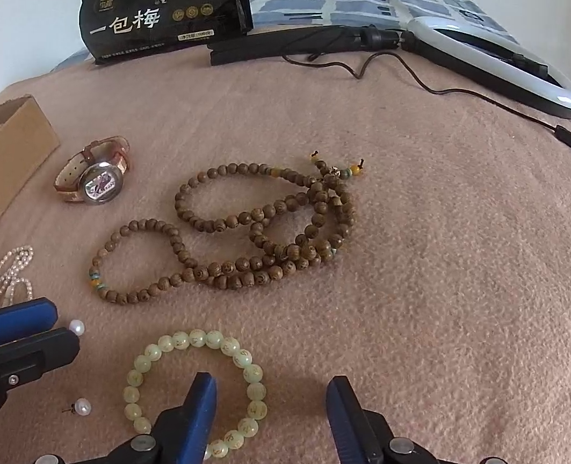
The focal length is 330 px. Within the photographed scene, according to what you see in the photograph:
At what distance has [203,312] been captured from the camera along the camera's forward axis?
14.6 cm

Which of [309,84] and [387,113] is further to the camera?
[309,84]

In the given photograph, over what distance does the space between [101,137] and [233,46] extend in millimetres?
165

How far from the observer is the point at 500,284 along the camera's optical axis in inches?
5.65

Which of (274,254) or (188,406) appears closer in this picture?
(188,406)

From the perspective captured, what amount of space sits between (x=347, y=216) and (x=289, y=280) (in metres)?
0.04

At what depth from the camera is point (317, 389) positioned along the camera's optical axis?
0.396ft

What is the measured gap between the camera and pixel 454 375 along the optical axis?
119 mm

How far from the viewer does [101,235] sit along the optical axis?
184 mm

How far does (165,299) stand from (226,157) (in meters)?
0.11

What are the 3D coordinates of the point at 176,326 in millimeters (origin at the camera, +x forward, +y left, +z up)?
(142, 50, -43)

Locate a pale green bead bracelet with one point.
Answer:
(197, 339)

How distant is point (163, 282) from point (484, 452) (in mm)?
165

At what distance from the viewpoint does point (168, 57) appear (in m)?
0.37

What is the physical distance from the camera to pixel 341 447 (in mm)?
86

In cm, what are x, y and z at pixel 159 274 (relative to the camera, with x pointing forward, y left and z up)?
(16.2, 6.5, -2.0)

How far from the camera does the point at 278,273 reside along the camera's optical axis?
15.0 cm

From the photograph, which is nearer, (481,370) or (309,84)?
(481,370)
